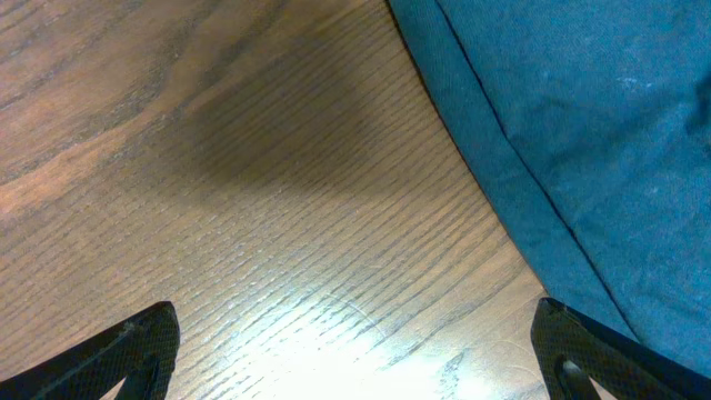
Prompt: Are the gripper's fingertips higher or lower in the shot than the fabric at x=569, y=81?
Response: Lower

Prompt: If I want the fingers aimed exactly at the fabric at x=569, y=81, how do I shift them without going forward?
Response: Right: 109 mm and up: 50 mm

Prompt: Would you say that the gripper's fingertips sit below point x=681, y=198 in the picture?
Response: Yes

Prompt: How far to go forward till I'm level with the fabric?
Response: ~118 mm

